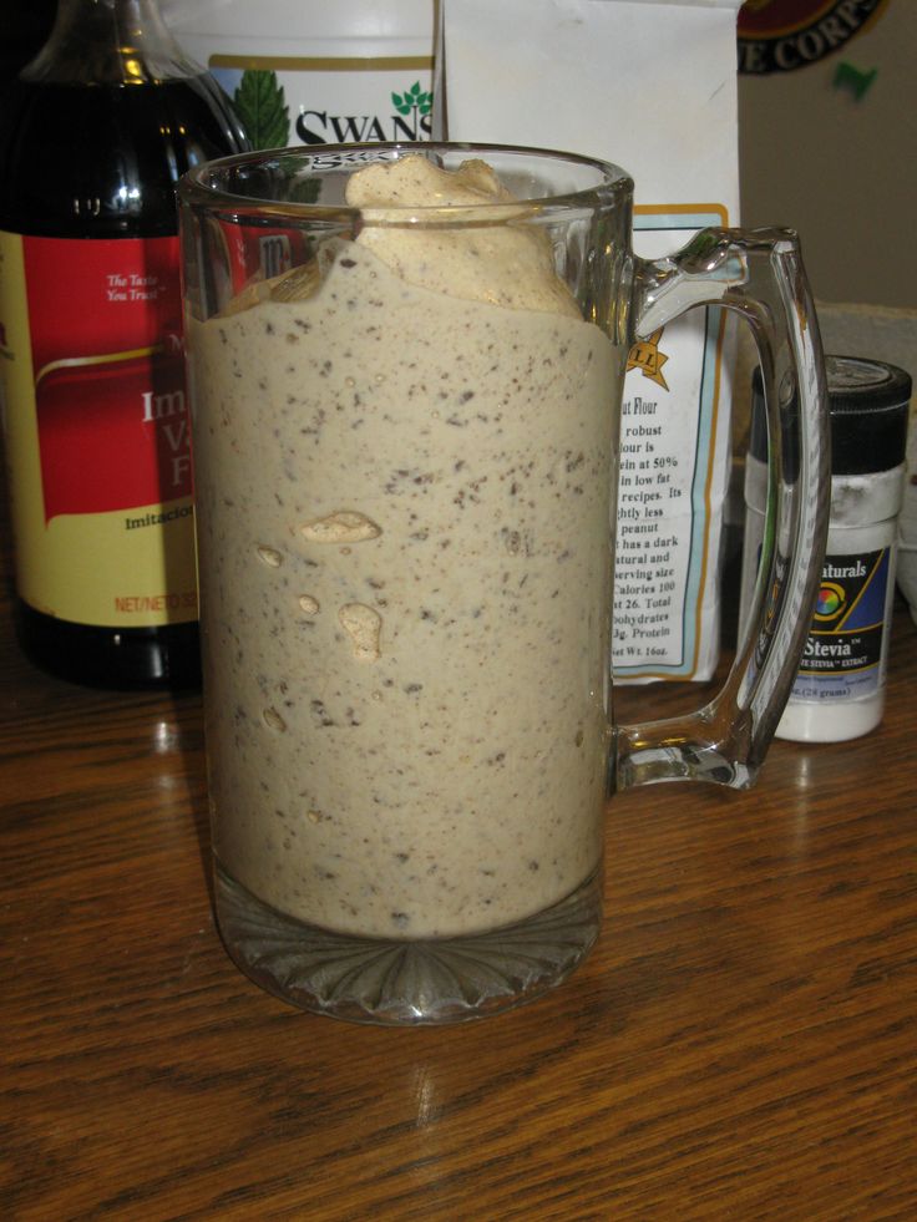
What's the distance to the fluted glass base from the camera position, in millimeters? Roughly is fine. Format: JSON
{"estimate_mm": 446}

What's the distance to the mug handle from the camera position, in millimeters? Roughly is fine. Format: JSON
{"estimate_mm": 455}

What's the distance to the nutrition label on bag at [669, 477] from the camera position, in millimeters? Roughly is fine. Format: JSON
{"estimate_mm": 576}

